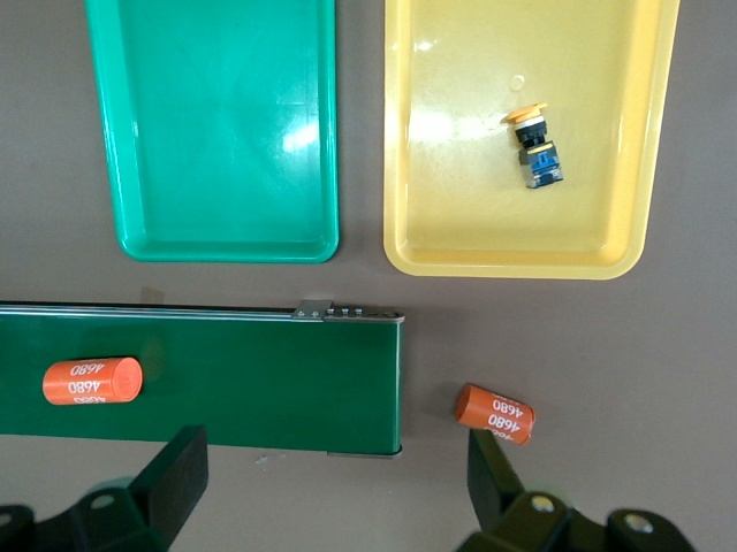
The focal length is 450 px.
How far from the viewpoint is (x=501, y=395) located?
1.728 ft

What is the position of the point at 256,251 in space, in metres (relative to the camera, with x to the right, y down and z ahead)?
(-0.129, -0.030, 0.497)

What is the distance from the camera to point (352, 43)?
45.2cm

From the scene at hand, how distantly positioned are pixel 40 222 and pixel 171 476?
545 millimetres

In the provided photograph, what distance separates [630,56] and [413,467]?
1.684ft

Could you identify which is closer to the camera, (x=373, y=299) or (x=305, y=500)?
(x=373, y=299)

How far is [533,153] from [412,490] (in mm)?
429

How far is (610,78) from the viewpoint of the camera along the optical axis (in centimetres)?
43.8

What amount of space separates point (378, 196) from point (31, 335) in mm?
411

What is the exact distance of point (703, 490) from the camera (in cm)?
53.3

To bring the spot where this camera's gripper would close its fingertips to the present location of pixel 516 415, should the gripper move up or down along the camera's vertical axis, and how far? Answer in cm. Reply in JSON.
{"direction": "down", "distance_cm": 9.4}

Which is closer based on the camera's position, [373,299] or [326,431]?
[326,431]

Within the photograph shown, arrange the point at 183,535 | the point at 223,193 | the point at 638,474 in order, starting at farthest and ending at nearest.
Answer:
the point at 183,535
the point at 638,474
the point at 223,193

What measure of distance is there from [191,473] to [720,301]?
21.82 inches

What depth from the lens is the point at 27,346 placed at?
0.491m

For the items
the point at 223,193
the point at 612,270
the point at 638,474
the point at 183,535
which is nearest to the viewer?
the point at 612,270

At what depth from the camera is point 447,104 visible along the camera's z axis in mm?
458

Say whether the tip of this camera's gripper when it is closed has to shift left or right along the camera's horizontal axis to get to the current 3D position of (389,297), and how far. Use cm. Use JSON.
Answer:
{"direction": "right", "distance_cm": 3.2}

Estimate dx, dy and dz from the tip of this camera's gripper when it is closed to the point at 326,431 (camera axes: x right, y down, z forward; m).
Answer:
(-0.038, 0.107, 0.318)

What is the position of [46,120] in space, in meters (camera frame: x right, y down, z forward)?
(-0.368, -0.179, 0.500)

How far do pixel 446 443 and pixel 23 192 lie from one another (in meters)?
0.590

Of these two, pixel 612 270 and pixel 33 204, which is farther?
pixel 33 204

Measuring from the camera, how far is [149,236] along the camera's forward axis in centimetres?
51.9

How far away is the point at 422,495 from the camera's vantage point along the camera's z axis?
1.865ft

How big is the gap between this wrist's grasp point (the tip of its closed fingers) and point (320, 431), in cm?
33.9

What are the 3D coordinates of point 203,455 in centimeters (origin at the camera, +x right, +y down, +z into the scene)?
(-5.6, 6.0, 14.8)

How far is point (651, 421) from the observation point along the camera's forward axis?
0.518 metres
